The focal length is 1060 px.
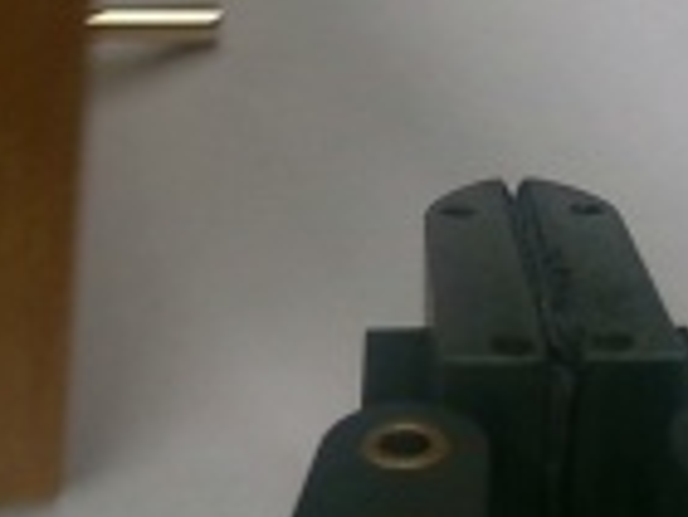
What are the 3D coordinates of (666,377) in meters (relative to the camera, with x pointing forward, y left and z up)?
(0.075, -0.023, -0.009)

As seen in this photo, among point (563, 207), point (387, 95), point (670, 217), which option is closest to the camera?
point (563, 207)

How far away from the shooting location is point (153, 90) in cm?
20.1

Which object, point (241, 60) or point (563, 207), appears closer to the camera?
point (563, 207)

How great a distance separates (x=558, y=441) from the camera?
0.253 ft

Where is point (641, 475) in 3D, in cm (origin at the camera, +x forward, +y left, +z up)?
(7.6, -2.1, -1.6)

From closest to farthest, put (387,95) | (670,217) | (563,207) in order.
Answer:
(563,207)
(670,217)
(387,95)

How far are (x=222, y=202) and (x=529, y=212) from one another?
0.09 m

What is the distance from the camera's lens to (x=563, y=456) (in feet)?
0.25

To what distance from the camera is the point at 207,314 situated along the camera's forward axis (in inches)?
6.90

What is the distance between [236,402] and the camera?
6.56 inches

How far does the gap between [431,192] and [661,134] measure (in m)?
0.04

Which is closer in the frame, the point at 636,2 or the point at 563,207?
the point at 563,207

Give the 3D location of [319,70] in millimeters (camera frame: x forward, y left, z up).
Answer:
(197, 4, 35)

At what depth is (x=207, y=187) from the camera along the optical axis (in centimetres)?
18.8

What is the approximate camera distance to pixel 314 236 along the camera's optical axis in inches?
7.06

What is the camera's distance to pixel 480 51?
7.61 inches

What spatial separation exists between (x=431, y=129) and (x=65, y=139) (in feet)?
0.31

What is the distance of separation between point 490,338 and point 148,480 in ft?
0.32

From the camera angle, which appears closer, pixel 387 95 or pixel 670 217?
pixel 670 217

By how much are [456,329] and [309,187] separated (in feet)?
0.35

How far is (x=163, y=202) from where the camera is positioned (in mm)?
188
